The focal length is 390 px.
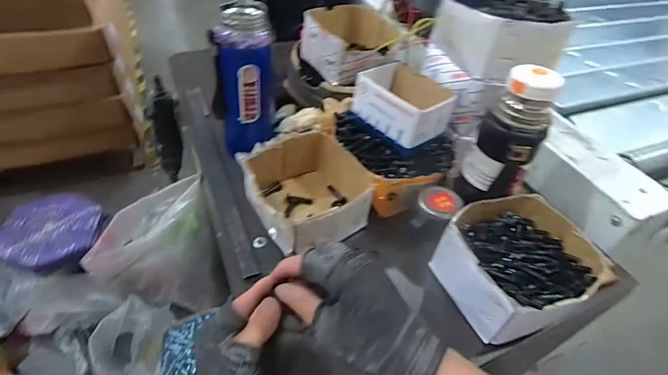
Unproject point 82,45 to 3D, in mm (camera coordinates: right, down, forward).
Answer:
(-713, -403, 1094)

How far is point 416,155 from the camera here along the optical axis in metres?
0.54

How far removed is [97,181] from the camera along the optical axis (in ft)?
4.35

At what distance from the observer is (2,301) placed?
92.2 cm

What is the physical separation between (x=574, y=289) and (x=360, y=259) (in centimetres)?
26.6

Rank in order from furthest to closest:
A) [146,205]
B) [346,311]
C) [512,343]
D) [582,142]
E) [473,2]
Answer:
[146,205]
[582,142]
[473,2]
[512,343]
[346,311]

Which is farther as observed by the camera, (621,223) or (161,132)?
(161,132)

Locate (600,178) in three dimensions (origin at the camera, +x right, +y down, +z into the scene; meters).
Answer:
(0.396, -0.013, 0.575)

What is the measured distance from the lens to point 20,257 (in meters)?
0.83

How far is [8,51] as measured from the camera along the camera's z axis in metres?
0.93

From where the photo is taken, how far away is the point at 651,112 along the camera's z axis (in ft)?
2.56

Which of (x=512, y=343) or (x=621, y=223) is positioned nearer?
(x=512, y=343)

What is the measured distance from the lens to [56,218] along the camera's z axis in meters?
0.90

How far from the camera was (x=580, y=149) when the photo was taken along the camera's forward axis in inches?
24.18

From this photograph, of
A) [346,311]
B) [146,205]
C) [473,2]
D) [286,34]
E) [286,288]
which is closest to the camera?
[346,311]

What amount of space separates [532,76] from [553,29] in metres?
0.14

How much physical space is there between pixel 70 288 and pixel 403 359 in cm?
97.2

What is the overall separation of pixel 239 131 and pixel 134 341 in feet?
2.09

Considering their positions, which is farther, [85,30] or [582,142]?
[85,30]

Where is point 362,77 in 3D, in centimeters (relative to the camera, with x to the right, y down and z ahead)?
(3.9, -15.0, 52.8)

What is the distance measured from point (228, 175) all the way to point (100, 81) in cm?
88.0

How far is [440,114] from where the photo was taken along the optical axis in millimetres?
529

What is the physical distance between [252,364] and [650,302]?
68.72 inches
